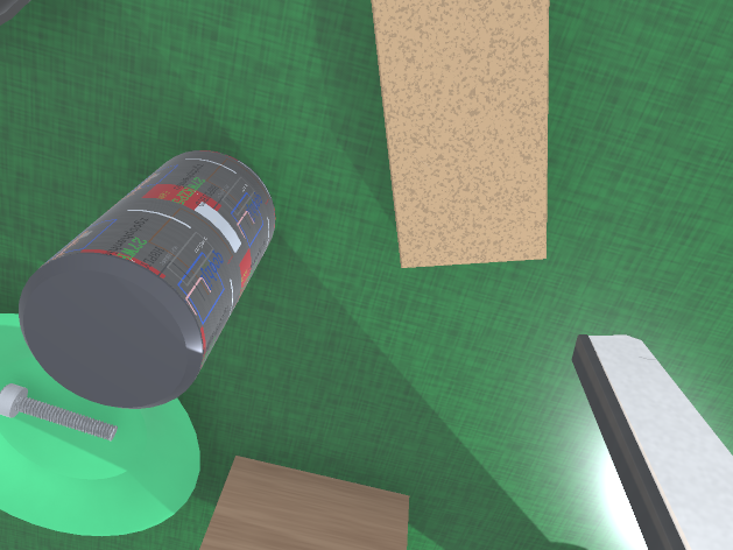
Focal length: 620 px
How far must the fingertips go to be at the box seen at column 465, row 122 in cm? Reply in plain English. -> The distance separating the box seen at column 465, row 122 from the fingertips is 20.2 centimeters.
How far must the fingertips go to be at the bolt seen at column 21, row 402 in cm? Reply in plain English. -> The distance separating the bolt seen at column 21, row 402 from the fingertips is 36.6 centimeters.
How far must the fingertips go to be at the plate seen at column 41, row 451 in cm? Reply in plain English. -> The distance separating the plate seen at column 41, row 451 from the fingertips is 40.8 centimeters.
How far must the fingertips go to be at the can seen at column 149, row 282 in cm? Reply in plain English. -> The distance separating the can seen at column 149, row 282 from the fingertips is 13.8 centimeters.
